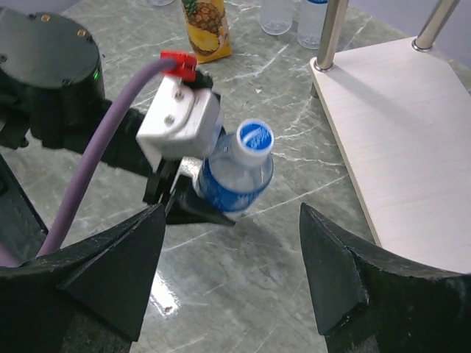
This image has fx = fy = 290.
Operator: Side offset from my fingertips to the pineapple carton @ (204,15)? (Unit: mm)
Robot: Left: 57 mm
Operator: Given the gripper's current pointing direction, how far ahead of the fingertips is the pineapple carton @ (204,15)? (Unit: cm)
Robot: 41.7 cm
